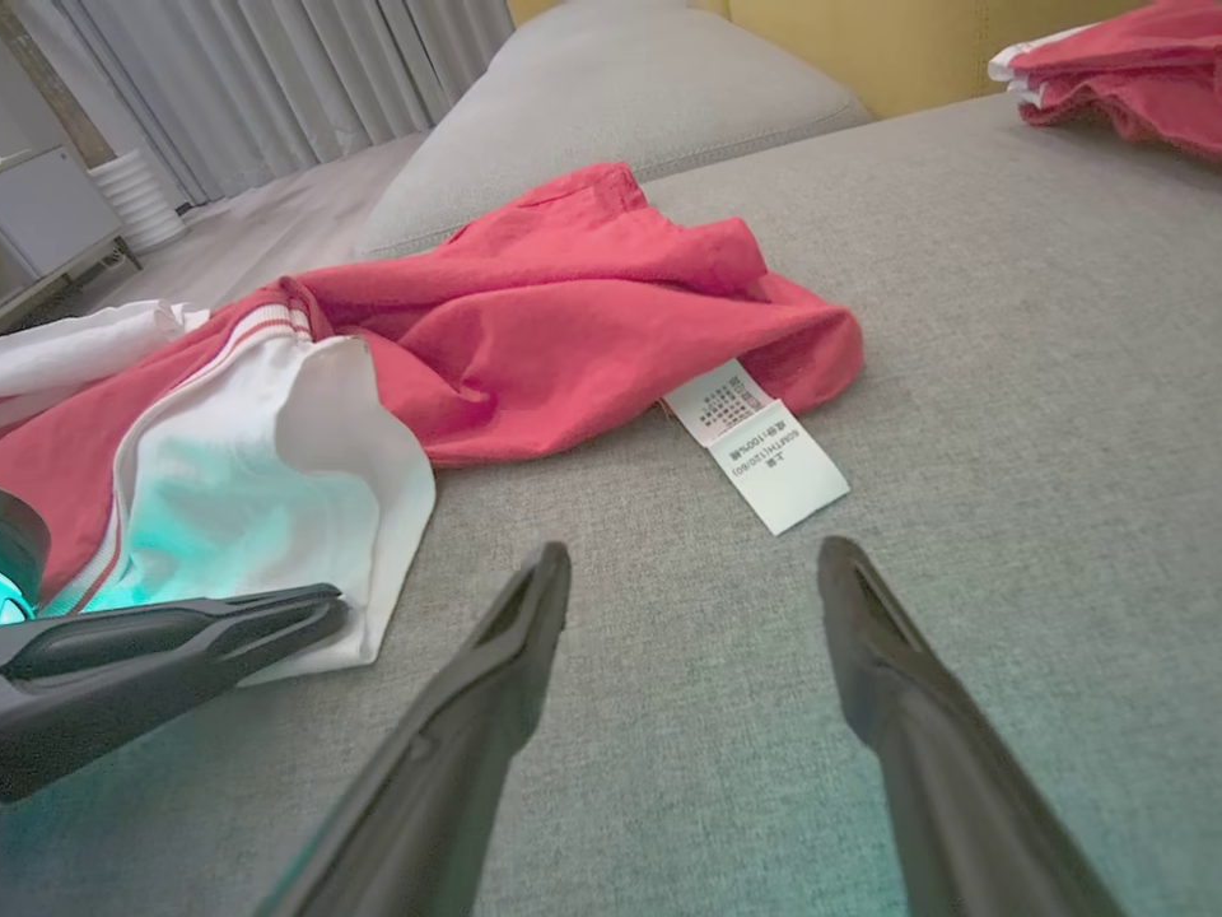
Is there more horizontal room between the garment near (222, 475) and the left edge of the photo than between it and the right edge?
no

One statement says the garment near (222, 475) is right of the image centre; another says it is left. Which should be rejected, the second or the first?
the first

